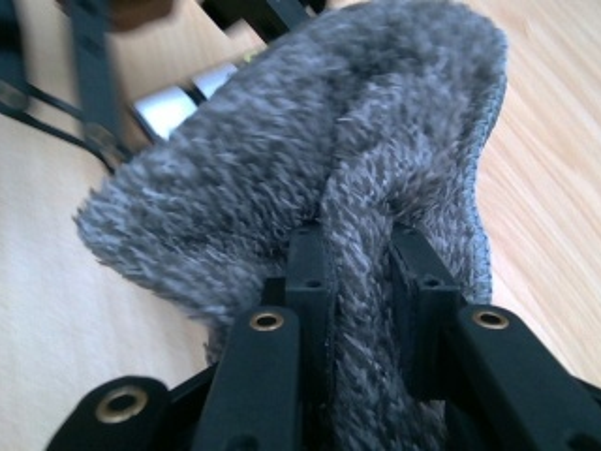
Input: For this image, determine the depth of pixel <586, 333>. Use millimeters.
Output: About 211 mm.
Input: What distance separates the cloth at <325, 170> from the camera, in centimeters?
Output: About 9.6 cm from the camera.
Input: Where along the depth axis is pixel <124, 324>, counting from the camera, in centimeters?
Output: That's 17.5 cm.
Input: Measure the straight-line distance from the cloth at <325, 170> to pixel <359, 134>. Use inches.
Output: It's about 0.4 in.
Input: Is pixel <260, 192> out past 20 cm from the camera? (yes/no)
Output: no
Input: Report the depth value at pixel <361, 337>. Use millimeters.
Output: Roughly 81 mm.
